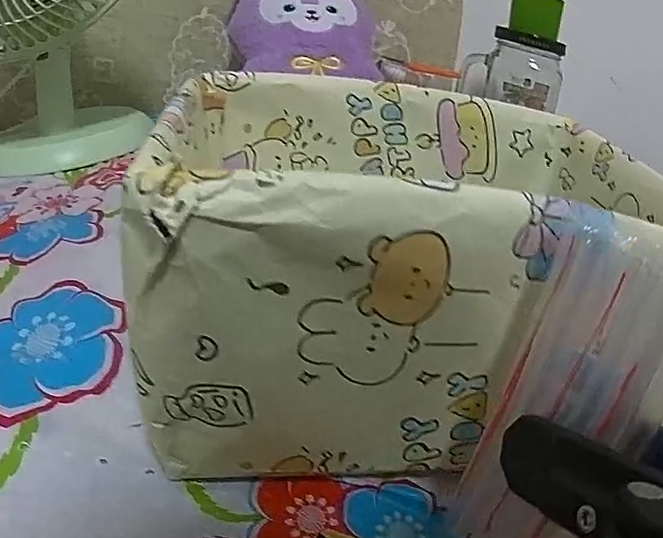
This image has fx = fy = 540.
depth at the surface at 249,476 - 6.3 inches
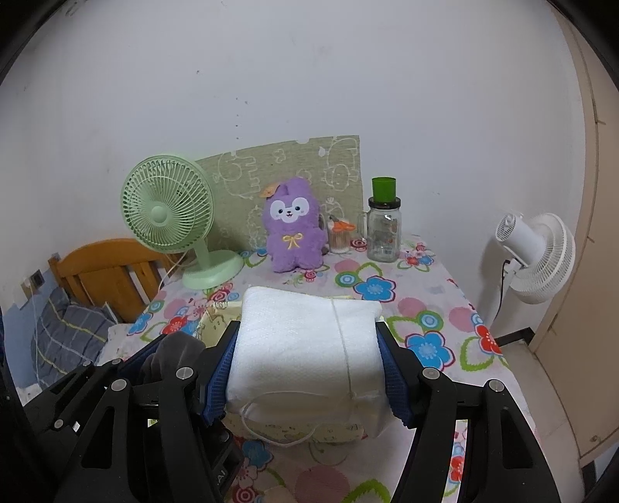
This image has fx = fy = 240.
depth at the surface at 319,120 - 19.8 inches
